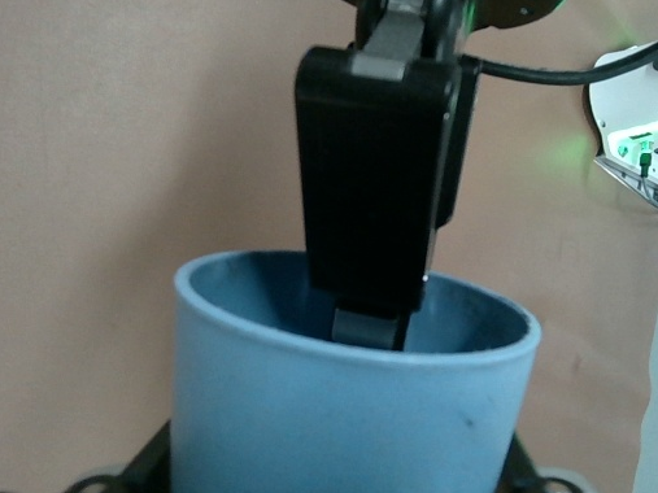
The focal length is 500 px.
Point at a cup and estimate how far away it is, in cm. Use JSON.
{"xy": [321, 448], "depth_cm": 9.0}
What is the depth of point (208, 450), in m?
0.100
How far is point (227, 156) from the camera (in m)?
0.436
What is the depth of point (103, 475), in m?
0.110
